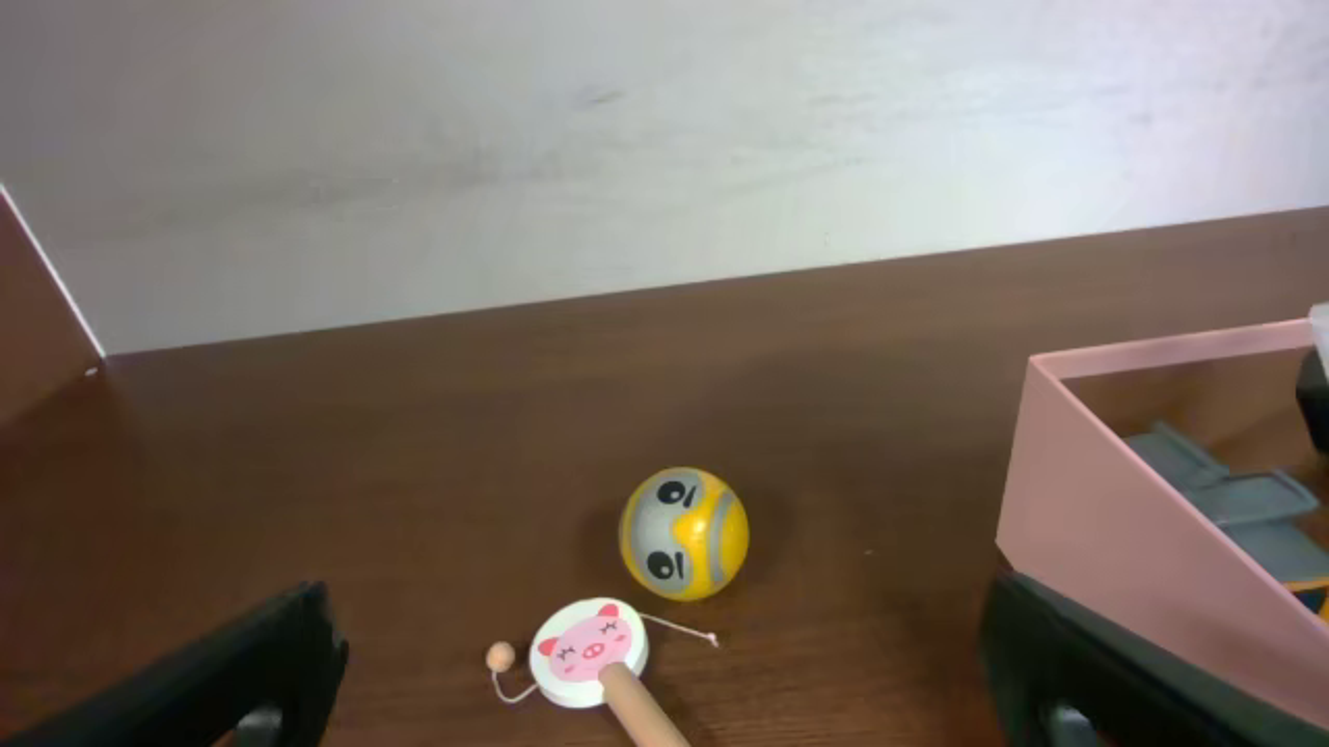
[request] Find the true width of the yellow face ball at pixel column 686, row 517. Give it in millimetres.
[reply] That'd be about 56mm.
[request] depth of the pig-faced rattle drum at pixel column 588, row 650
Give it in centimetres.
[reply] 28cm or so.
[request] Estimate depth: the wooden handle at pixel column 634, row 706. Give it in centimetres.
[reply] That's 26cm.
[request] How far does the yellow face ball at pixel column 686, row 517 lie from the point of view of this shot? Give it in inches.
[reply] The camera is 11in from the yellow face ball at pixel column 686, row 517.
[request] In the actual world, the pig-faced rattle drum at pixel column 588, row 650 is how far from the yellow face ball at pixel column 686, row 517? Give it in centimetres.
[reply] About 7cm, straight-line.
